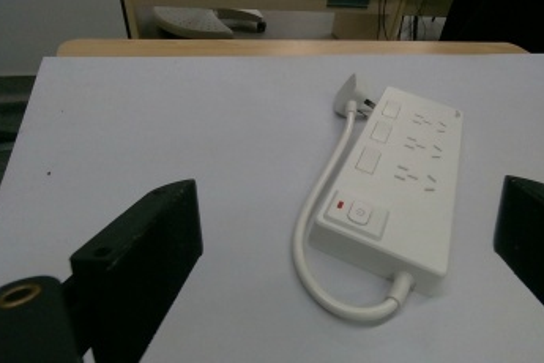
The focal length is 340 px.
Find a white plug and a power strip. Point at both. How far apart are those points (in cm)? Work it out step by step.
White plug: pixel (355, 90), depth ≈ 33.1 cm
Power strip: pixel (385, 215), depth ≈ 22.5 cm
Difference across the image ≈ 10.8 cm
Depth difference = 33.1 - 22.5 = 10.6 cm
Straight-line distance = sqrt(difference across the image^2 + depth difference^2) = sqrt(10.8^2 + 10.6^2) = 15.1 cm
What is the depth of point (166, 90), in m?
0.336
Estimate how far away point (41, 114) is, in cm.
28.3
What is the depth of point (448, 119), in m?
0.336
